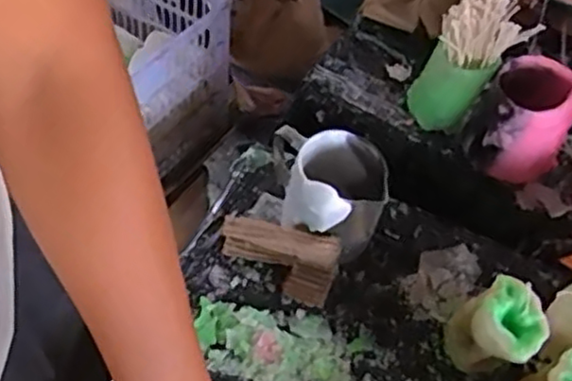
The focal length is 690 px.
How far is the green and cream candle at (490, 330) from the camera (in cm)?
62.4
